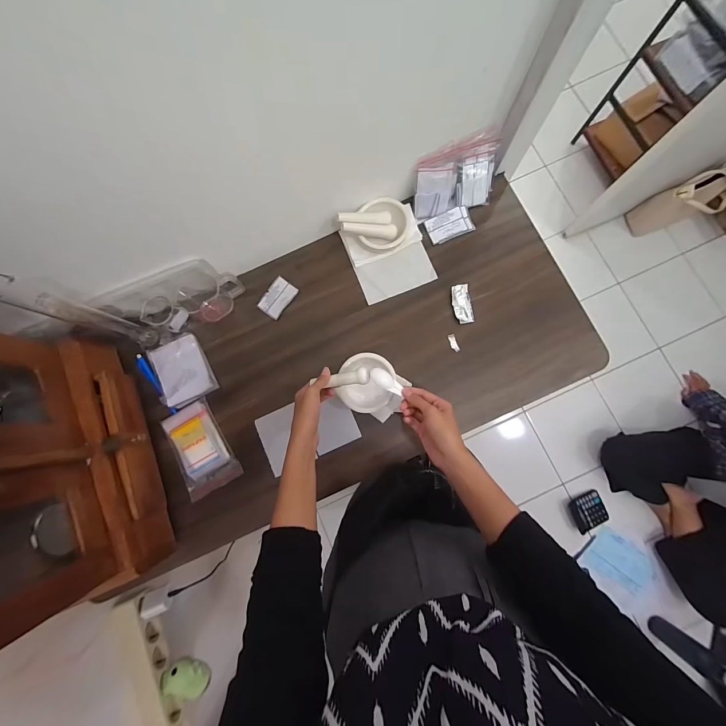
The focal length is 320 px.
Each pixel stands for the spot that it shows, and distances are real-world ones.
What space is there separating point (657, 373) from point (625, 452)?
395 mm

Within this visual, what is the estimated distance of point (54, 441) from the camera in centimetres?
43.7

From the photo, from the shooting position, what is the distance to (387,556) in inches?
18.24

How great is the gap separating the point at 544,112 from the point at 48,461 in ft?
2.910

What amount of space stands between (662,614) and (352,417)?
155.0 centimetres

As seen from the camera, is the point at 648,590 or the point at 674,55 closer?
the point at 674,55

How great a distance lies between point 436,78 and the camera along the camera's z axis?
466 mm

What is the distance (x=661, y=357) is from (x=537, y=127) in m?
1.271

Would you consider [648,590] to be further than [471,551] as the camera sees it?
Yes

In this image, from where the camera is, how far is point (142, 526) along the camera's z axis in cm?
48.8

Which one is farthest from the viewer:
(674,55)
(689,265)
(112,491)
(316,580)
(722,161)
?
(689,265)

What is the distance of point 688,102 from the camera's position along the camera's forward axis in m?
1.005

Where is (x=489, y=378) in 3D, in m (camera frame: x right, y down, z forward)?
(0.228, 0.028, 0.574)

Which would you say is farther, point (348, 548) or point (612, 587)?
point (612, 587)

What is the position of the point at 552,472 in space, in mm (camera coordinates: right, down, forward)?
(766, 444, 1292)

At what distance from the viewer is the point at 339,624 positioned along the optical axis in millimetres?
400

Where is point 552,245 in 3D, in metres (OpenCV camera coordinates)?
(0.844, -0.521, 1.420)

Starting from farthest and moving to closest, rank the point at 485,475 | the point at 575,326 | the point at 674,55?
1. the point at 674,55
2. the point at 575,326
3. the point at 485,475

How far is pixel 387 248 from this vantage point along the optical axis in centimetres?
59.9

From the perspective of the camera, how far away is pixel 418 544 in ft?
1.445

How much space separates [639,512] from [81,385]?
177.2 centimetres

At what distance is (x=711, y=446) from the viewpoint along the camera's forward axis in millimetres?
1171

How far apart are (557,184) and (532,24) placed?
4.446 feet
